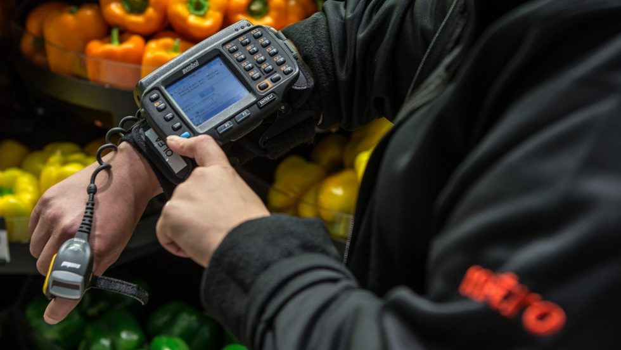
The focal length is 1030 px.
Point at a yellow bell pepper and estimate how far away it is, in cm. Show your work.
Position in the image: (292, 182)
Edge pixels: (270, 209), (310, 162)
Size in pixels = √((310 − 270)² + (209 − 162)²) = 62 px
True size ≈ 7.8 cm
Depth = focal length × true size ÷ size in pixels = 1030 × 7.8 ÷ 62 = 129.6 cm
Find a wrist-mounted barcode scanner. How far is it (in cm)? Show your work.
Position in the image: (189, 110)
Edge pixels: (43, 289), (275, 30)
Size in pixels = √((275 − 43)² + (289 − 30)²) = 348 px
True size ≈ 26.6 cm
Depth = focal length × true size ÷ size in pixels = 1030 × 26.6 ÷ 348 = 78.7 cm
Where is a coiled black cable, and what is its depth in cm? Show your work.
Position in the image: (98, 169)
Edge pixels: (78, 236), (139, 110)
Size in pixels = √((139 − 78)² + (236 − 110)²) = 140 px
True size ≈ 10.4 cm
Depth = focal length × true size ÷ size in pixels = 1030 × 10.4 ÷ 140 = 76.5 cm
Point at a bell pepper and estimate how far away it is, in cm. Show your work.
Position in the image: (71, 37)
Edge pixels: (53, 71), (89, 4)
Size in pixels = √((89 − 53)² + (71 − 4)²) = 76 px
True size ≈ 9.6 cm
Depth = focal length × true size ÷ size in pixels = 1030 × 9.6 ÷ 76 = 130.1 cm
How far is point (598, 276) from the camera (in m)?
0.54
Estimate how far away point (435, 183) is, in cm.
63.5
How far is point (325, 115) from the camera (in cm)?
89.1
